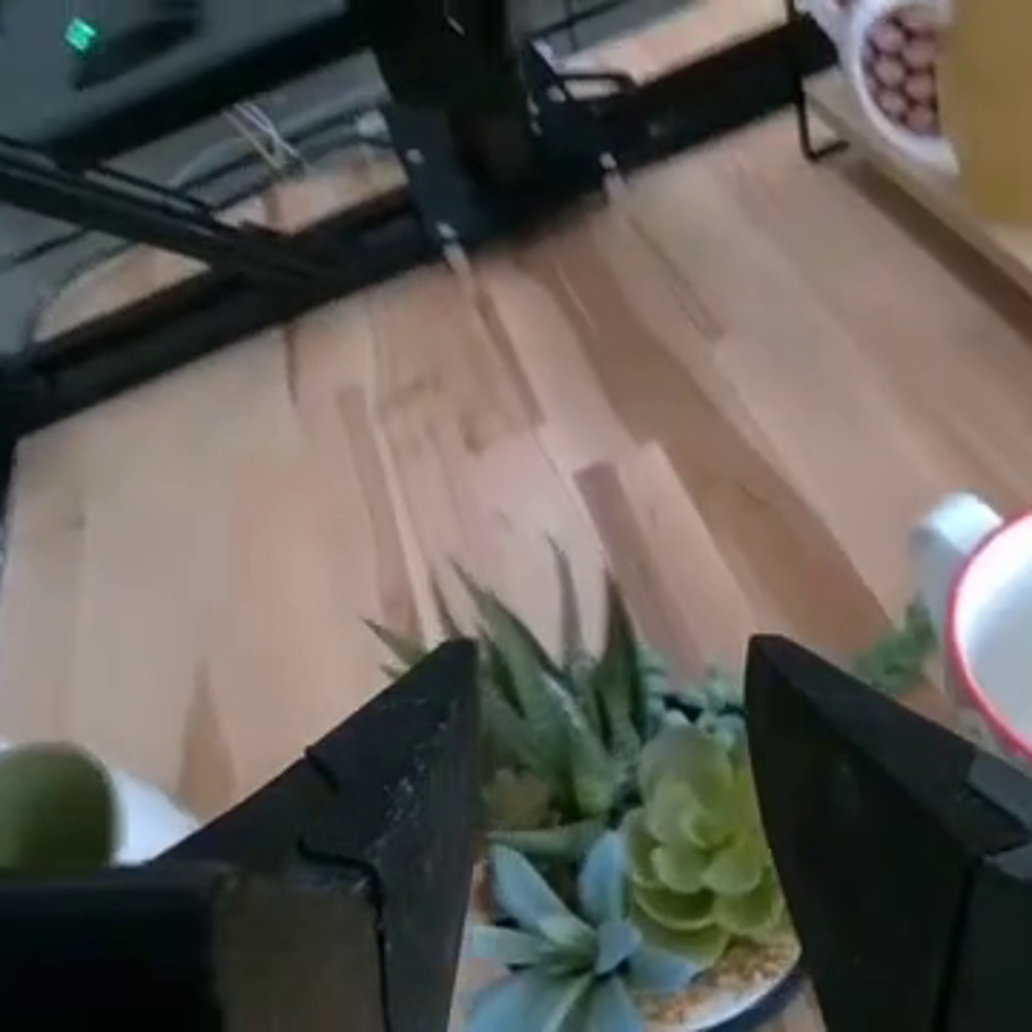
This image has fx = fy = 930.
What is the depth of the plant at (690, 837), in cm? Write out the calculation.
Physical span ≈ 5.9 cm
Edge pixels: (664, 730), (719, 956)
Apparent span = √((719 − 664)² + (956 − 730)²) = 233 px
Distance from the camera = focal length × physical span / apparent span = 930 × 5.9 / 233 = 23.5 cm
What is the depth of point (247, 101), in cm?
81.1
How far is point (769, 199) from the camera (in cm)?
53.4
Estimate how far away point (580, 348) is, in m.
0.499
